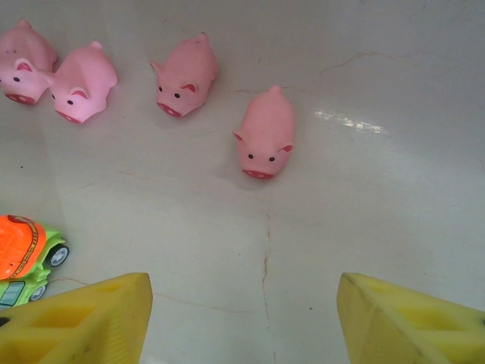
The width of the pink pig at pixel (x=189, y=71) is 4.0 cm.
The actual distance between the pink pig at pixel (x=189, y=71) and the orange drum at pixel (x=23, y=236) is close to 12.1 cm.
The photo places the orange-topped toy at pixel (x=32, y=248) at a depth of 14.7 cm.
